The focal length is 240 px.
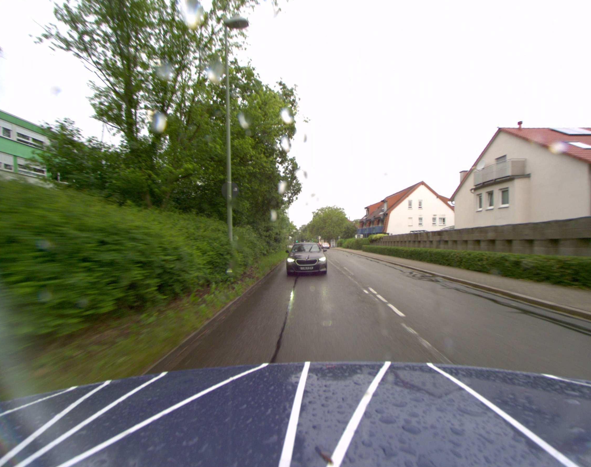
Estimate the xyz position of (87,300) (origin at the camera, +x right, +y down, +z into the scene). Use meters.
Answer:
(-2.77, 0.90, 3.30)

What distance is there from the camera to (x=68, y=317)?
317 cm

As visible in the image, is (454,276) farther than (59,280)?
Yes

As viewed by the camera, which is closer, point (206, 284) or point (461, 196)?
point (206, 284)

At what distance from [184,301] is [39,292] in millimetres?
3198

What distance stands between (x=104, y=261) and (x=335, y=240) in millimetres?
74804

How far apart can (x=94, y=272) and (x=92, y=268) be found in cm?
9

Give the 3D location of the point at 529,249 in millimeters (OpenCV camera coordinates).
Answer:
(9115, 627, 8734)

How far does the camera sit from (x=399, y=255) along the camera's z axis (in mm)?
19684

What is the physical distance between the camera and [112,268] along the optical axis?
3.68 metres

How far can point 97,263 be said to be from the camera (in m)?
3.66

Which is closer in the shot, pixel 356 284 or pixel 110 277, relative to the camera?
pixel 110 277

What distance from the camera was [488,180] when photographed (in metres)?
18.8

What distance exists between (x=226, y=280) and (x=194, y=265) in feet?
4.88

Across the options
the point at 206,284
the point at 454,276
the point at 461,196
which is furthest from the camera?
the point at 461,196

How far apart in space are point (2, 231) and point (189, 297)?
3.61 m

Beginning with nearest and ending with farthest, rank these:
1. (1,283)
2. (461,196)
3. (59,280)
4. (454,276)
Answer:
(1,283), (59,280), (454,276), (461,196)

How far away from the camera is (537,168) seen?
1498cm

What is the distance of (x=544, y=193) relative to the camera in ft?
47.5

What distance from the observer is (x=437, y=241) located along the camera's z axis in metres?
15.5

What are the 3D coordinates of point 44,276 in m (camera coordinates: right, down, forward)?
(-3.16, 0.55, 3.17)

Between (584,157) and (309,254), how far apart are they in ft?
53.8

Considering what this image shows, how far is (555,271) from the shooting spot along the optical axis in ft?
22.4
